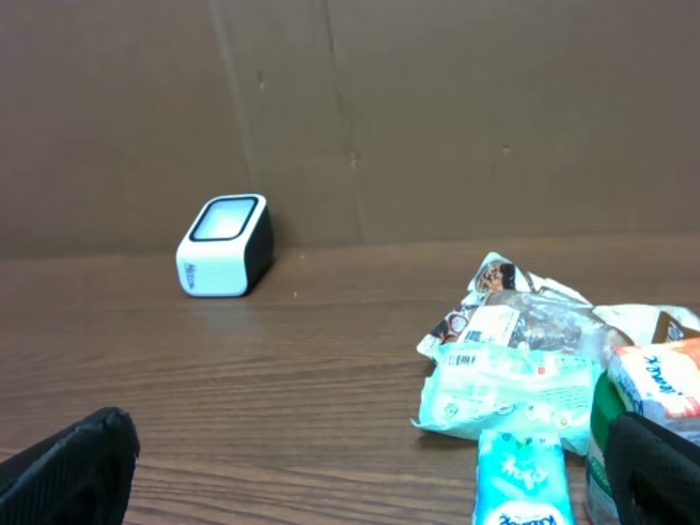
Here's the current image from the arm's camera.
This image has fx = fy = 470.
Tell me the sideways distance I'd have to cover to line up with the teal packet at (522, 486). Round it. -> Probably 8 centimeters to the right.
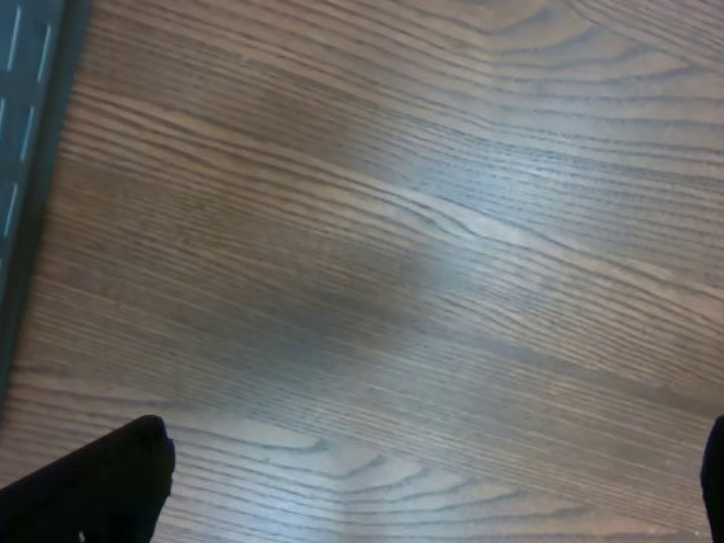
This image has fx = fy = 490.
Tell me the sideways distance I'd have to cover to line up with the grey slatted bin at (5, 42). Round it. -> Probably 16 centimeters to the left.
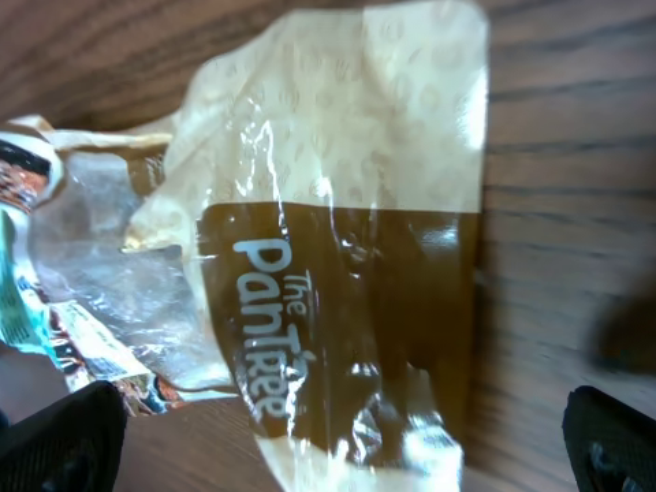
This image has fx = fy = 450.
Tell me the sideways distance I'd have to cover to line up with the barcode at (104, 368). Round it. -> Probably 11 centimeters to the left.
